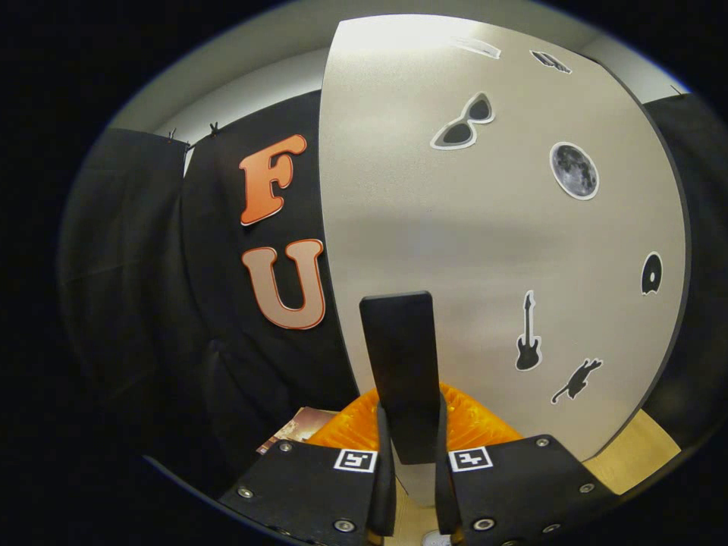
> The flat black handle at x=400, y=341 vs the pale grey shoe cabinet door at x=469, y=243, which is nearer the lens?
flat black handle
> Please tell me whether the spot at x=486, y=250 or the spot at x=241, y=217 is farther from the camera.
spot at x=241, y=217
> How far away from the viewer does the spot at x=262, y=348 sit? (in centimetres)
81.5
> How far away does the spot at x=265, y=148 sit from the point where this was shot? (in centimetres)
69.7
